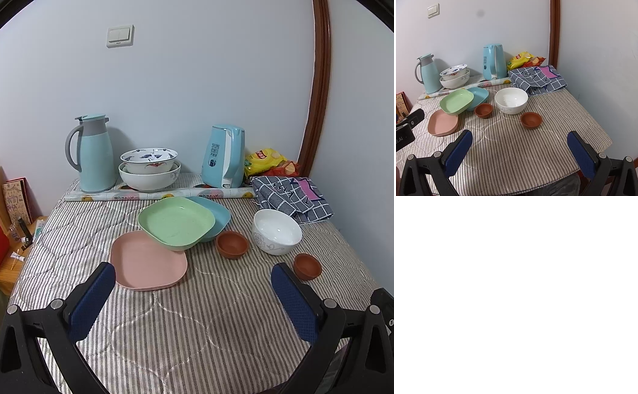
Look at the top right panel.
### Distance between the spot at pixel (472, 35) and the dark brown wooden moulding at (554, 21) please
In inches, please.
22in.

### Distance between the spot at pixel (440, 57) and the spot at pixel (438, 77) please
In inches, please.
6in.

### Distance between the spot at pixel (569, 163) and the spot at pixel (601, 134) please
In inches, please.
7in.

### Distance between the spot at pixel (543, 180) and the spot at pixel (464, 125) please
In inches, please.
13in.

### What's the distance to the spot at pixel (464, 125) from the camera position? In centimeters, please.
37cm.

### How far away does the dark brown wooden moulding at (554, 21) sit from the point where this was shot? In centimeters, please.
60cm.

